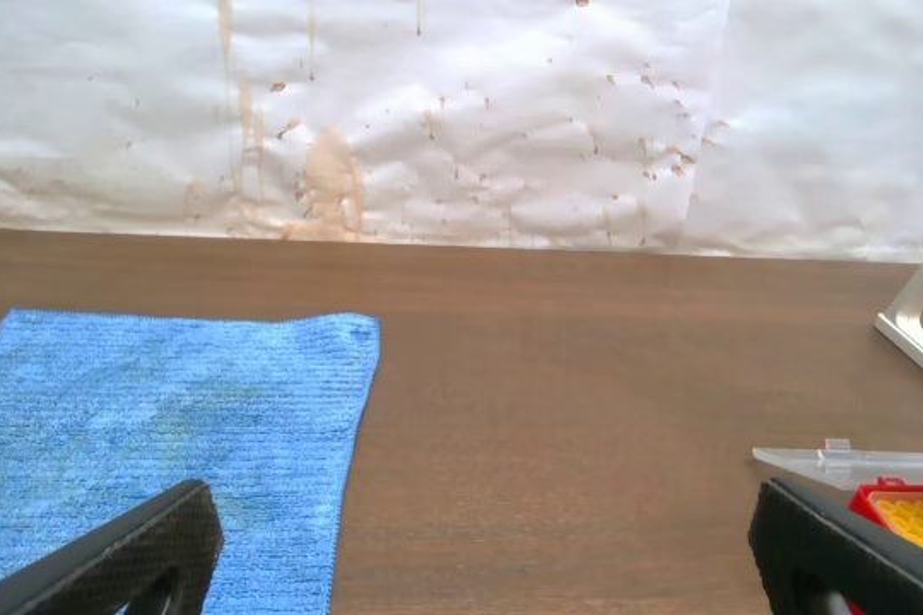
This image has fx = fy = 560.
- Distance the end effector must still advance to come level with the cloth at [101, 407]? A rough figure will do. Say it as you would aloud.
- Twenty centimetres.
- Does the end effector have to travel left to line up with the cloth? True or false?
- True.
